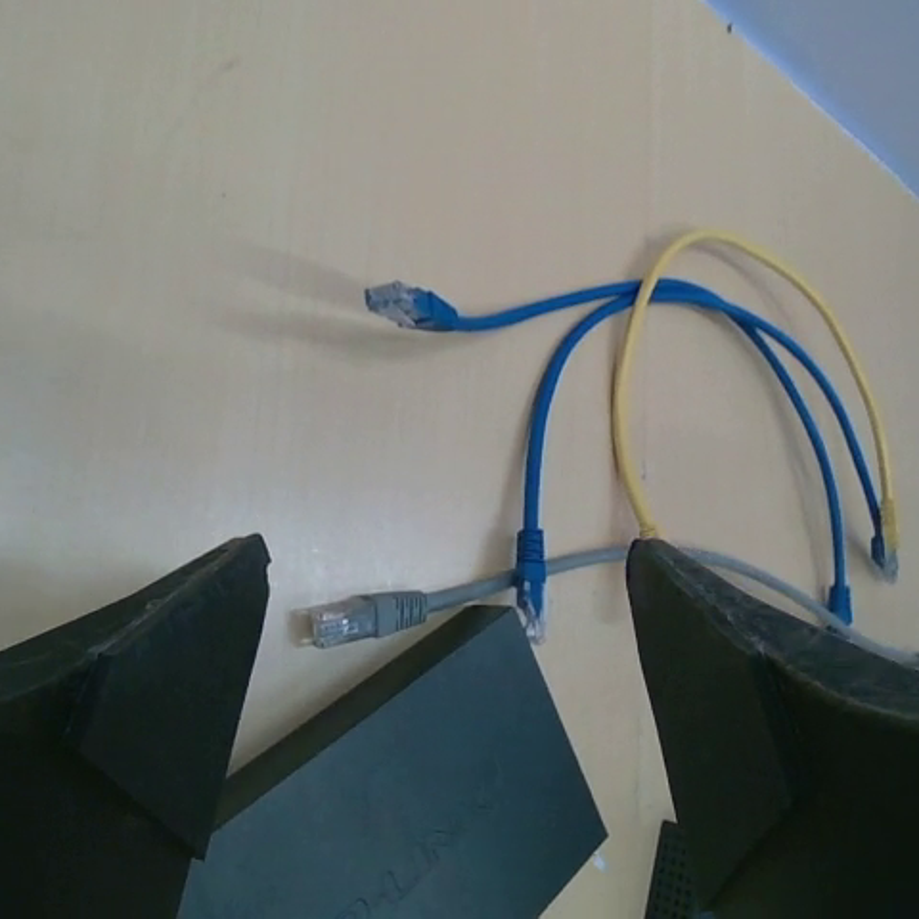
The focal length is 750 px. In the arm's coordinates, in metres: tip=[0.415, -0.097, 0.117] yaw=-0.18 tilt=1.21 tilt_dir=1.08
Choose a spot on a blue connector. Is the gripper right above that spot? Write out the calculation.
Blue connector: pixel (414, 307)
Where the gripper would land: (246, 581)
Offset right in the image ≈ 0.025 m
Offset up in the image ≈ 0.078 m
Image right, in the arm's axes = (cos(yaw), sin(yaw)) = (cos(-0.18), sin(-0.18)) = (0.984, -0.179)
Image up, in the arm's axes = (-sin(yaw), cos(yaw)) = (0.179, 0.984)
Move = offset right × image right + offset up × image up = 0.025 × (0.984, -0.179) + 0.078 × (0.179, 0.984) = (0.039, 0.072) m
Target = tip + move = (0.415, -0.097) + (0.039, 0.072) = (0.454, -0.025) m
Length of the move = √(0.039² + 0.072²) = 0.082 m
Lined up (within 0.02 m)? 0.082 ≥ 0.02, so no
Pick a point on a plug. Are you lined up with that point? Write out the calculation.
Plug: pixel (349, 621)
Where the gripper would land: (246, 581)
Offset right in the image ≈ 0.031 m
Offset up in the image ≈ -0.012 m
Image right, in the arm's axes = (cos(yaw), sin(yaw)) = (cos(-0.18), sin(-0.18)) = (0.984, -0.179)
Image up, in the arm's axes = (-sin(yaw), cos(yaw)) = (0.179, 0.984)
Move = offset right × image right + offset up × image up = 0.031 × (0.984, -0.179) + (-0.012) × (0.179, 0.984) = (0.028, -0.017) m
Target = tip + move = (0.415, -0.097) + (0.028, -0.017) = (0.443, -0.114) m
Length of the move = √(0.028² + (-0.017)²) = 0.033 m
Lined up (within 0.02 m)? 0.033 ≥ 0.02, so no
